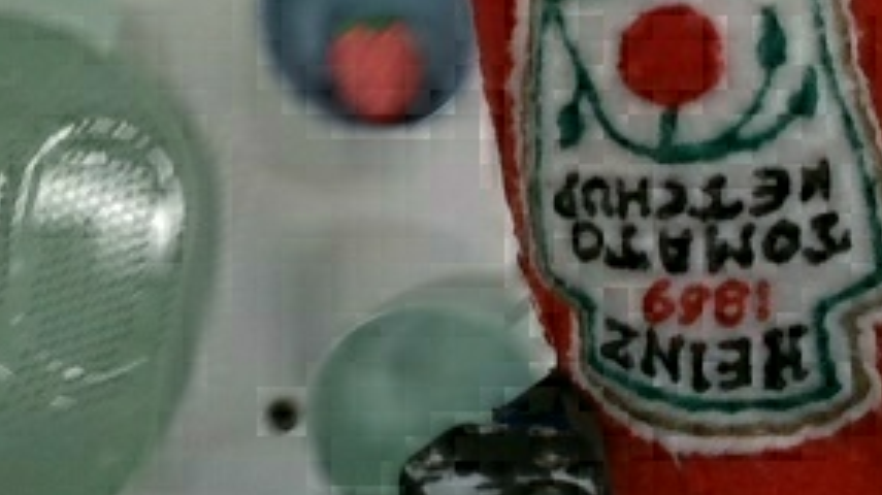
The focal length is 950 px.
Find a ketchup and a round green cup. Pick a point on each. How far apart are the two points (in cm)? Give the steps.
Ketchup: pixel (722, 177), depth ≈ 13.5 cm
Round green cup: pixel (419, 391), depth ≈ 47.8 cm
Offset across the image ≈ 12.8 cm
Depth offset = 47.8 - 13.5 = 34.3 cm
Straight-line distance = sqrt(offset across the image^2 + depth offset^2) = sqrt(12.8^2 + 34.3^2) = 36.6 cm
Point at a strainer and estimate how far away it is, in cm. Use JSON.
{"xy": [38, 270], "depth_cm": 48.2}
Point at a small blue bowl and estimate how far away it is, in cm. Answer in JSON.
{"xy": [366, 13], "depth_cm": 48.7}
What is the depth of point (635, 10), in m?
0.13
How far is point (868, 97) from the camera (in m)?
0.13
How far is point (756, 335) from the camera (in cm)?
14.1
